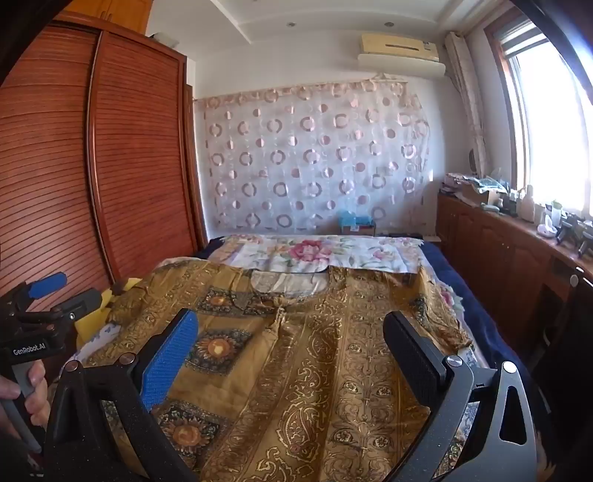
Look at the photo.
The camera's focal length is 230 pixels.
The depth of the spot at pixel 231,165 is 86.3 inches.
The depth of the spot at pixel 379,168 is 76.3 inches.
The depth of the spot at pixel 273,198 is 88.4 inches.
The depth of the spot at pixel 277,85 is 72.4 inches.
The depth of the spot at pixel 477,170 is 57.0 inches.
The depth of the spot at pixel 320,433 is 7.0 inches.
